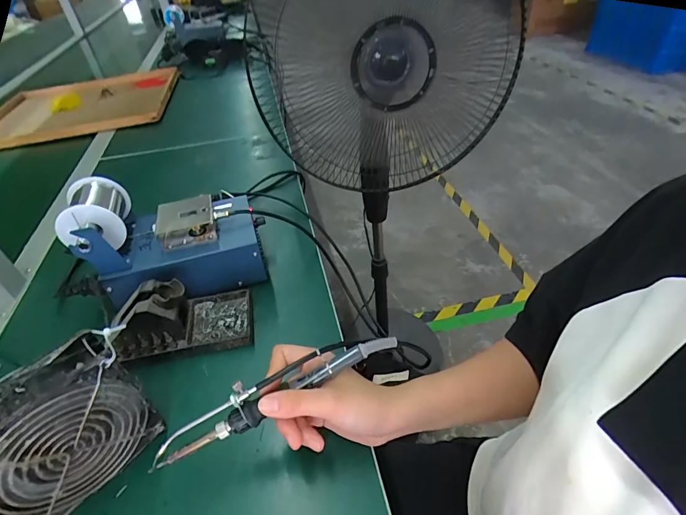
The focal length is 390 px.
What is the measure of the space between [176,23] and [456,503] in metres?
1.823

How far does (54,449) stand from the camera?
285mm

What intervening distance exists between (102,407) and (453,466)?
0.443 metres

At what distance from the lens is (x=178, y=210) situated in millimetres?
480

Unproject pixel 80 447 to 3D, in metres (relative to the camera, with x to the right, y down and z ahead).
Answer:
(-0.202, 0.146, 0.298)

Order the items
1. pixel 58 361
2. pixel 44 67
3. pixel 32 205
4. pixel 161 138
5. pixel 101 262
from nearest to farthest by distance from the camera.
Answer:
pixel 58 361 → pixel 101 262 → pixel 32 205 → pixel 161 138 → pixel 44 67

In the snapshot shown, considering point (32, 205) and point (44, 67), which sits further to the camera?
point (44, 67)

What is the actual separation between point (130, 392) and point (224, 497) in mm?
118

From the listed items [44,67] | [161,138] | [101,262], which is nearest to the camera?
[101,262]

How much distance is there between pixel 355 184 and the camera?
71.5 centimetres

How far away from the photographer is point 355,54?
1.854 ft

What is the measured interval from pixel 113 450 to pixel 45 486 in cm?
4.7

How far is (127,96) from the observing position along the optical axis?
4.022 ft

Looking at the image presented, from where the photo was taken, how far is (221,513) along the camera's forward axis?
12.41 inches

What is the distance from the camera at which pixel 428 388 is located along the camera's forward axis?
34.2 cm

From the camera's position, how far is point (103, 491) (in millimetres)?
329

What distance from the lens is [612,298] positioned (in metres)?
0.230

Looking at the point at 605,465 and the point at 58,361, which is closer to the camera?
the point at 605,465

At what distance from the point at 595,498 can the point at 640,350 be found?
0.076 meters

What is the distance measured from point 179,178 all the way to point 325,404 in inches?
28.22

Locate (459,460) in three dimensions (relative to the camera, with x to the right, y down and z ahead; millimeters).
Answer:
(161, 279, 532)

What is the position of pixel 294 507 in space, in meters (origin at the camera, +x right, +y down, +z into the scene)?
(-0.040, 0.206, 0.320)

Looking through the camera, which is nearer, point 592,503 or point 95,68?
point 592,503
